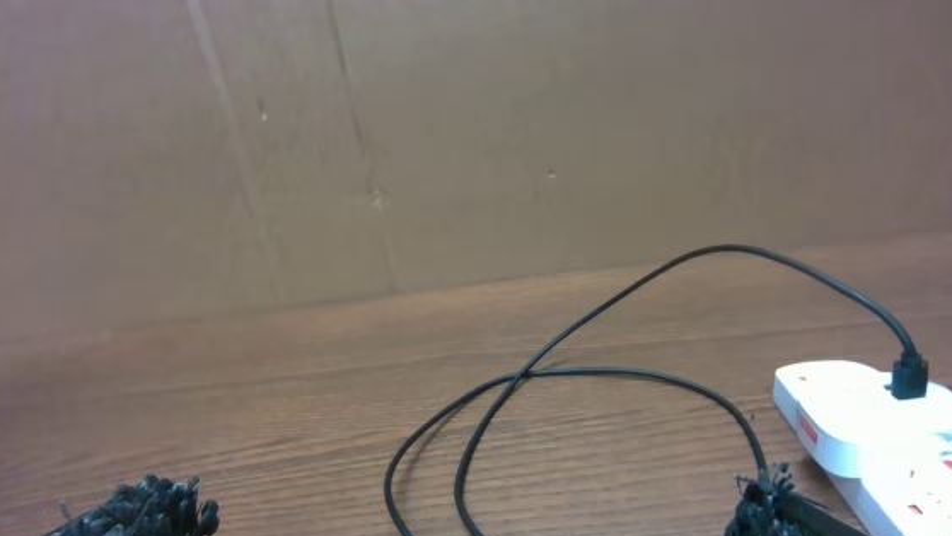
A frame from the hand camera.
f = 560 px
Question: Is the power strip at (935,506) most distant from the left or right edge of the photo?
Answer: left

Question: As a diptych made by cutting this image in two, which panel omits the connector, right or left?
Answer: left

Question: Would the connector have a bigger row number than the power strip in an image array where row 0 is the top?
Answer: no

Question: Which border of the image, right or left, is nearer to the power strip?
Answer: right

